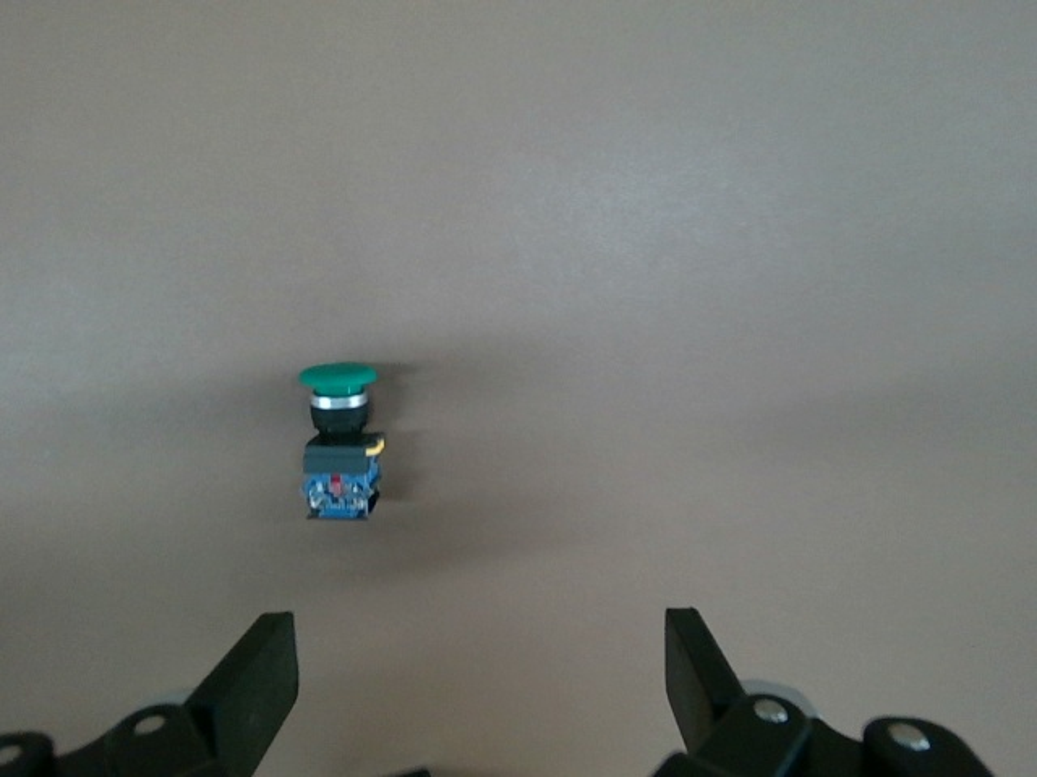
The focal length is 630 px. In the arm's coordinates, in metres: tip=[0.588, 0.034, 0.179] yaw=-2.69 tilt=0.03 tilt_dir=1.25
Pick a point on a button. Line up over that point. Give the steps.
Button: at (341, 447)
Going straight down, the gripper lands at: (506, 454)
Error right in the picture ~ -0.082 m
Error up in the picture ~ 0.011 m
Picture right, in the arm's axes = (cos(yaw), sin(yaw)) = (cos(-2.69), sin(-2.69)) = (-0.900, -0.436)
Picture up, in the arm's axes = (-sin(yaw), cos(yaw)) = (0.436, -0.900)
Move = error right * picture right + error up * picture up = -0.082 * (-0.900, -0.436) + 0.011 * (0.436, -0.900) = (0.079, 0.026) m
New position = tip + move = (0.588, 0.034) + (0.079, 0.026) = (0.667, 0.060) m
Length of the move = sqrt(0.079**2 + 0.026**2) = 0.083 m
Lined up before moving (within 0.02 m)? 0.083 >= 0.02, so no
